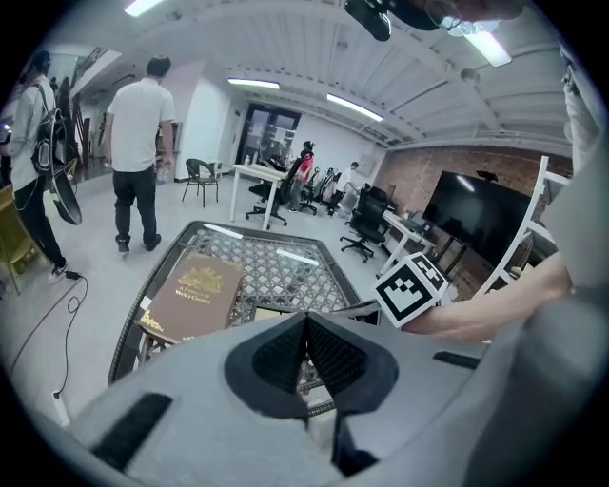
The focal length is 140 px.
1. The book @ <195, 293> or the spot at pixel <368, 297>: which one is nearer the camera?
[A] the book @ <195, 293>
[B] the spot at pixel <368, 297>
[A]
2. The spot at pixel <218, 178> or the spot at pixel <259, 135>: which one is nearer the camera?
[A] the spot at pixel <218, 178>
[B] the spot at pixel <259, 135>
[A]
3. The spot at pixel <412, 211> or the spot at pixel <314, 209>: which one is nearer the camera?
[A] the spot at pixel <412, 211>
[B] the spot at pixel <314, 209>
[A]
4. Checking: how far is the spot at pixel <379, 175> from my camera right now?
[A] 4.06 m
[B] 8.68 m
[C] 18.56 m
[A]
5. Depth reading at the spot at pixel <353, 202>?
[A] 4.00 m
[B] 10.30 m
[C] 6.42 m
[A]
